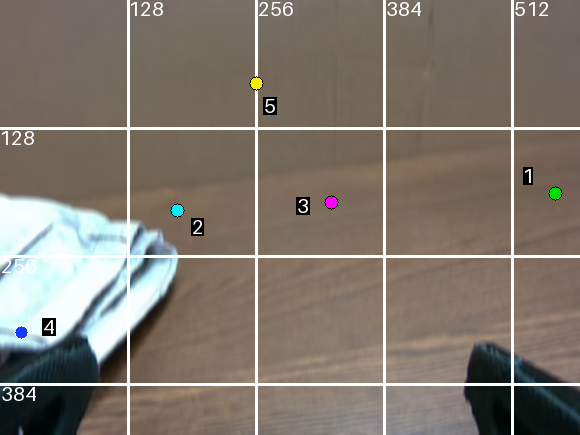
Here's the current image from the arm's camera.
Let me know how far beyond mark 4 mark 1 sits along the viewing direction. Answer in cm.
23.7
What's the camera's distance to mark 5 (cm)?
56.6
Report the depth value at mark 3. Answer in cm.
53.5
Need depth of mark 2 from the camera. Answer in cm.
53.9
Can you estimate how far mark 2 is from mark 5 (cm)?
21.5
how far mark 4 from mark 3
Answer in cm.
37.3
